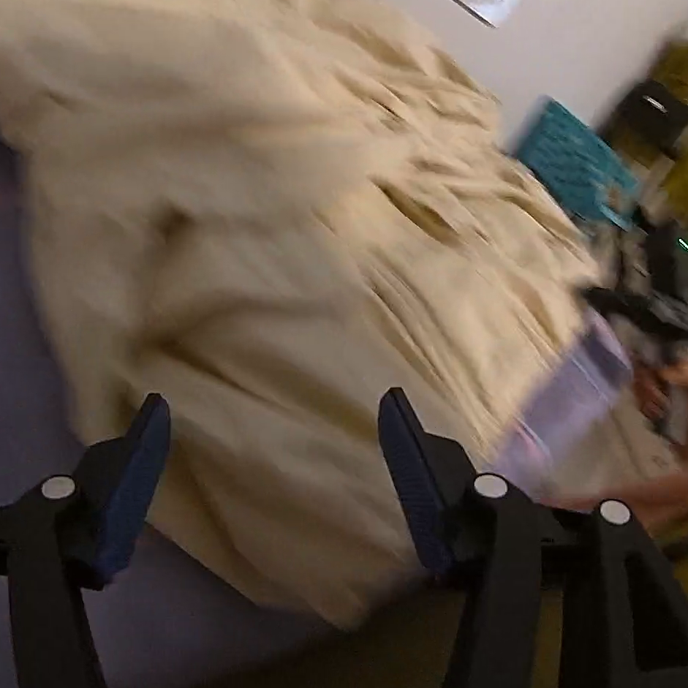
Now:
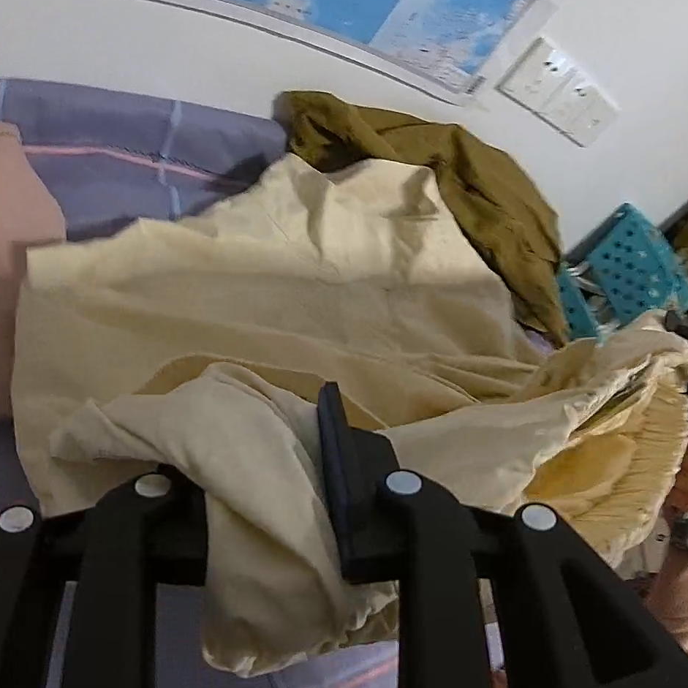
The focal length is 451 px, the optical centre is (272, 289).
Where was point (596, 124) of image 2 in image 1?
[499, 2]
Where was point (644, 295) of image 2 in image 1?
[587, 176]
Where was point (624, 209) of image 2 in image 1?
[548, 103]
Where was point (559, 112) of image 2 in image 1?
out of view
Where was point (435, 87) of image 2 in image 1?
out of view
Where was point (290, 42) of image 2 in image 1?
out of view
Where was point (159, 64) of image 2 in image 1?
out of view
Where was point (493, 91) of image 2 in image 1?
out of view
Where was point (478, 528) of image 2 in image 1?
on the gripper
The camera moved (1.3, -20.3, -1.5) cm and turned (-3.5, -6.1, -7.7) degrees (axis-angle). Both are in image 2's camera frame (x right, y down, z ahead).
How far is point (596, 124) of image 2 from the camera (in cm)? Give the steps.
Same point in image 1: (499, 2)
Lens distortion: too large to triangulate
Estimated depth ≈ 49.6 cm
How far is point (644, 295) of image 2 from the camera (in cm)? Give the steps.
Same point in image 1: (587, 176)
Lens distortion: too large to triangulate
Estimated depth ≈ 70.2 cm
